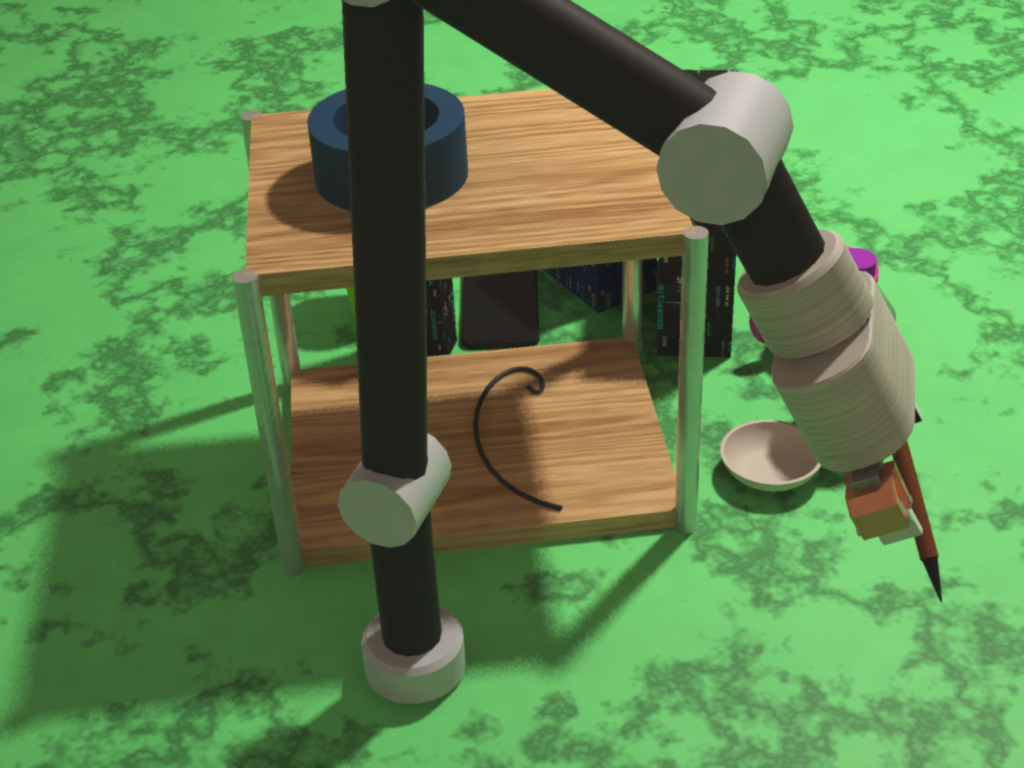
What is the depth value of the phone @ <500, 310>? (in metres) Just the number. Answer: 1.45
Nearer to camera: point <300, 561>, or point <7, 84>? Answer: point <300, 561>
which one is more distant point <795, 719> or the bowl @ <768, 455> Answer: bowl @ <768, 455>
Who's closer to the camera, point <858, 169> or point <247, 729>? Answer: point <247, 729>
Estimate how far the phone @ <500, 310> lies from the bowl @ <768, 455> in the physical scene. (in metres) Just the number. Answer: 0.31
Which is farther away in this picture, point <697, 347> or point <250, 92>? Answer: point <250, 92>
